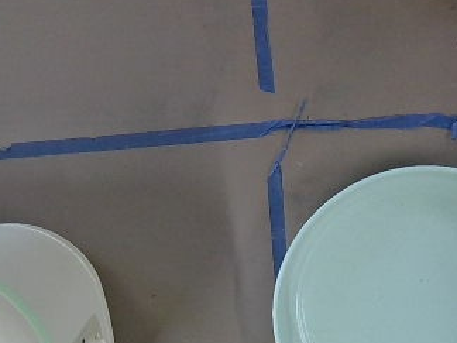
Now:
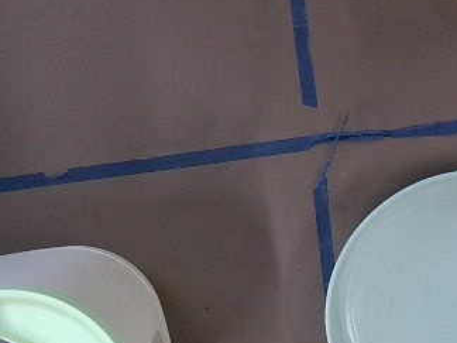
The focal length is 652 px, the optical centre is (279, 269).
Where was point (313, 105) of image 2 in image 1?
[270, 90]
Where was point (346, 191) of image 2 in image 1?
[301, 181]
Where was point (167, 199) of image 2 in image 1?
[115, 181]
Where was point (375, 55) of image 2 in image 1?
[336, 42]
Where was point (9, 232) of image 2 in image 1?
out of view
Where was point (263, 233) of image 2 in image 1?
[213, 221]
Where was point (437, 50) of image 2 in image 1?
[401, 40]
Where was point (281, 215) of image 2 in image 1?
[233, 203]
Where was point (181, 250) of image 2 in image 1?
[128, 234]
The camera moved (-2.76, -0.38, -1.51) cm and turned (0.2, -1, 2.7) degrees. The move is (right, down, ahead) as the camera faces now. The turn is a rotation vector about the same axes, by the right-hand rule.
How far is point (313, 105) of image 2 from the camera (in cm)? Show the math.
In image 1: (270, 90)
Lens distortion: small
With the camera's turn undone = (270, 90) rotated by (-0.2, 1, -2.7) degrees = (273, 93)
Disparity in x = 273 - 313 = -40 px
Pixels from centre = 273 - 279 = -6 px
Depth = (focal length * move right - pixels from centre * move ahead) / disparity = (652 * (-2.76) - (-6) * (-1.51)) / (-40) = (-1799.52 - 9.06) / (-40) = -1808.58 / (-40) = 45.2 cm
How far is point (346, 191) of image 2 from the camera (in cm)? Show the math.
In image 1: (301, 181)
Lens distortion: small
With the camera's turn undone = (301, 181) rotated by (-0.2, 1, -2.7) degrees = (308, 182)
Disparity in x = 308 - 346 = -38 px
Pixels from centre = 308 - 279 = 29 px
Depth = (focal length * move right - pixels from centre * move ahead) / disparity = (652 * (-2.76) - 29 * (-1.51)) / (-38) = (-1799.52 - (-43.79)) / (-38) = -1755.73 / (-38) = 46.2 cm
